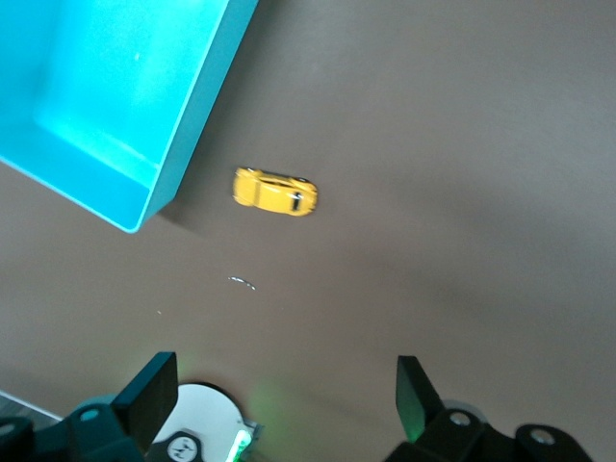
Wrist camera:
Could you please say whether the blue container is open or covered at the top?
Open at the top
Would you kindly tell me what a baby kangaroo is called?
A joey
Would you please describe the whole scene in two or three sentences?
A small yellow toy car rests on a plain grey-brown surface, close to a bright blue container in the upper left corner. Dark gripper fingers reach in from the bottom edge, with a round white part and a green glow near the left one. Most of the remaining surface is bare.
Determine the distance from the bin at pixel x=182, y=145 to pixel x=70, y=259. Tell me briefly.
~309 millimeters
closer to camera: the bin at pixel x=182, y=145 or the spot at pixel x=242, y=280? Answer in a sentence.
The bin is nearer the lens.
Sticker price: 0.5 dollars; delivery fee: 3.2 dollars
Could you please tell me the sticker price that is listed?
The sticker price is 0.5 dollars.
depth of pixel x=590, y=434
Answer in a sentence.
That's 565 millimeters.
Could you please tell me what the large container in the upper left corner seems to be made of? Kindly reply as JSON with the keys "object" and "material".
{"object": "container", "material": "plastic"}
